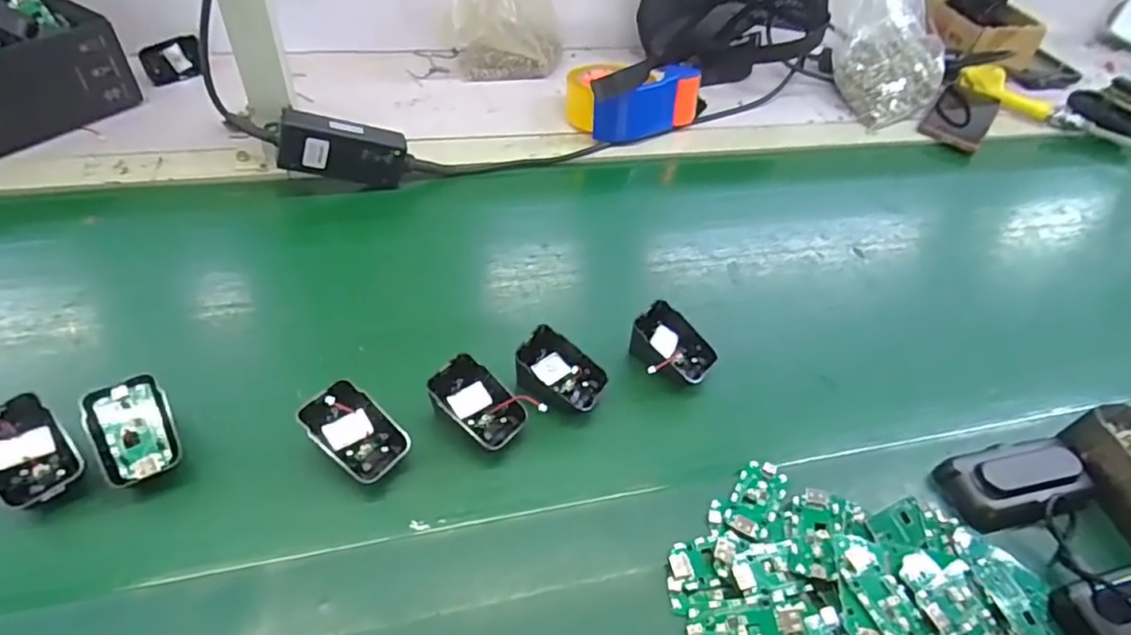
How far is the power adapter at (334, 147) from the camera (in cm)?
59.3
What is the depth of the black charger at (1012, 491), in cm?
43.6
